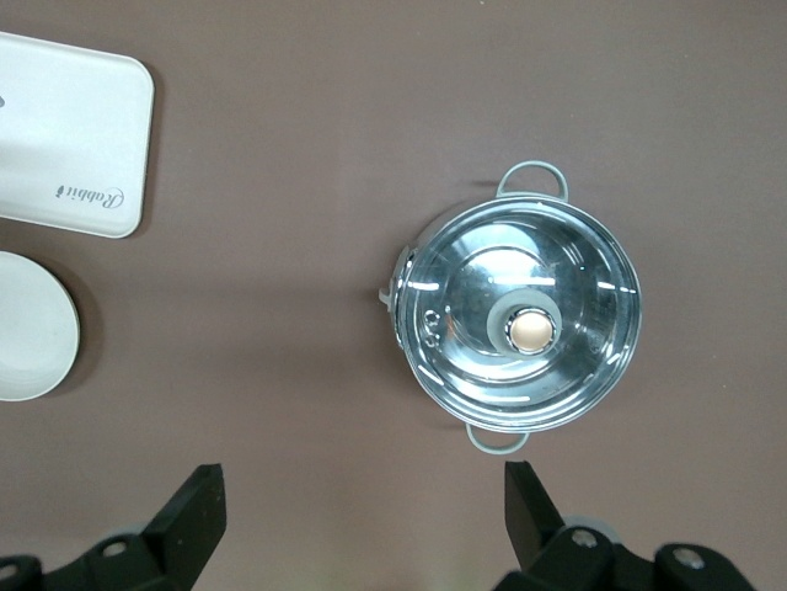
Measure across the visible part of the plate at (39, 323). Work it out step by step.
True size ~ 17.2 cm
Edge pixels: (39, 266), (39, 395)
Apparent size = 395 - 266 = 129 px
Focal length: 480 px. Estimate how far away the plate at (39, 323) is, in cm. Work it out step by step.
Depth = focal length * true size / apparent size = 480 * 17.2 / 129 = 64.0 cm
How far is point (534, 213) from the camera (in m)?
0.480
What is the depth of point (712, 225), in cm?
58.6
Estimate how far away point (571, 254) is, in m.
0.532
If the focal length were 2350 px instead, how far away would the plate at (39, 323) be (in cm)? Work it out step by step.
Depth = focal length * true size / apparent size = 2350 * 17.2 / 129 = 313.3 cm
